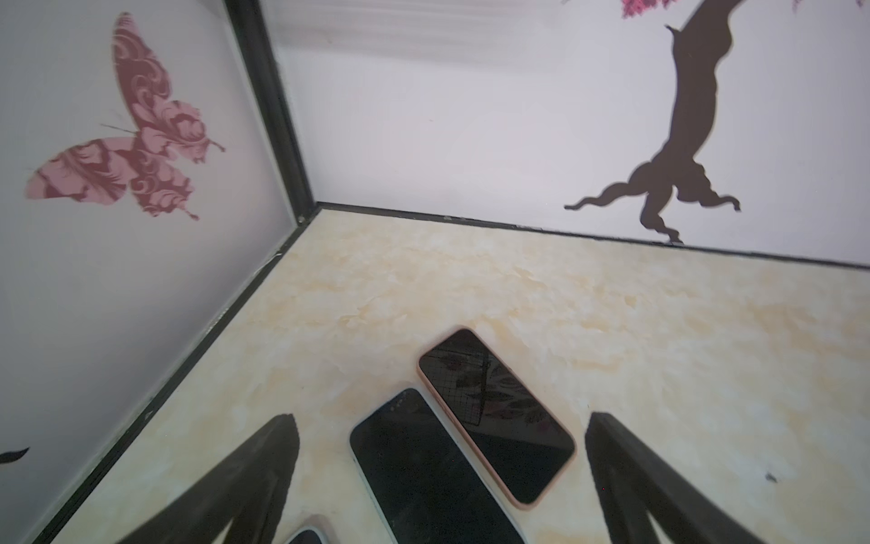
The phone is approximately 6.8 cm in width.
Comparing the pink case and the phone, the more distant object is the phone.
